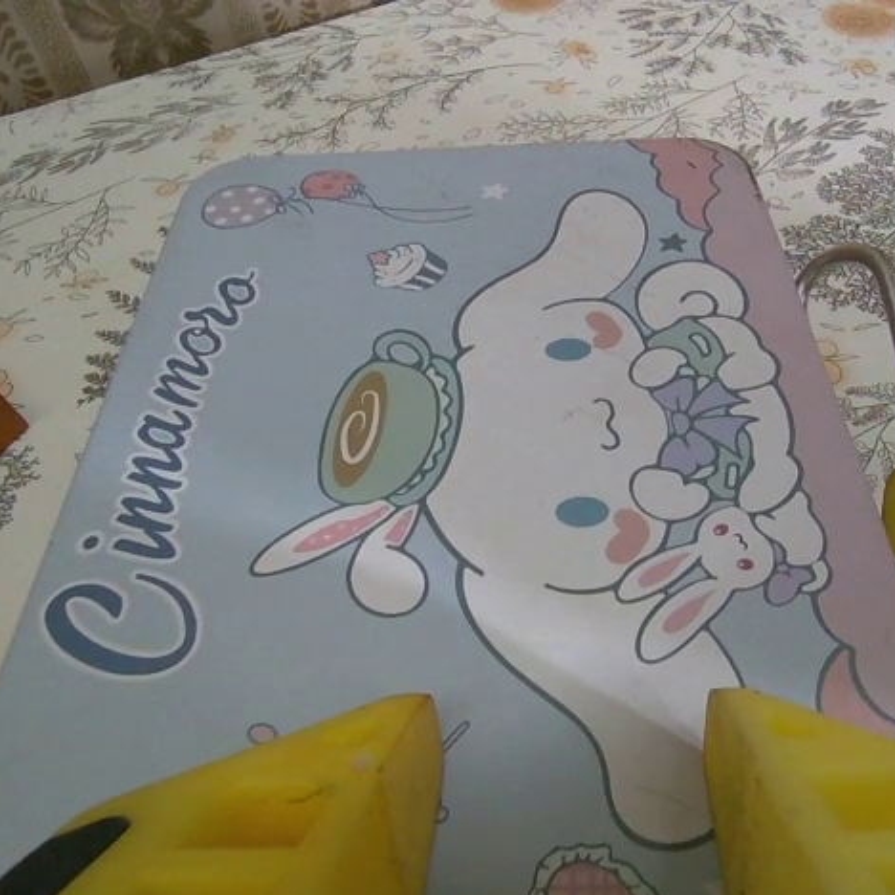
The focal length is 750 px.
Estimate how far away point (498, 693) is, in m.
0.101
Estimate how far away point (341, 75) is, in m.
0.358
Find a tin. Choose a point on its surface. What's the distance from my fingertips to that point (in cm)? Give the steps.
Where the fingertips would meet: pixel (569, 732), depth ~ 9.4 cm
Tin: pixel (511, 440), depth ~ 12.4 cm
Ahead = object depth - fingertip depth = 12.4 - 9.4 = 3.0 cm
Right of the fingertips ~ -0.9 cm
Down from the fingertips ~ -3.8 cm
Straight-line distance = sqrt(ahead**2 + right**2 + down**2) = sqrt(3.0**2 + (-0.9)**2 + (-3.8)**2) = 4.9 cm
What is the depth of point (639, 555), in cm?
11.3
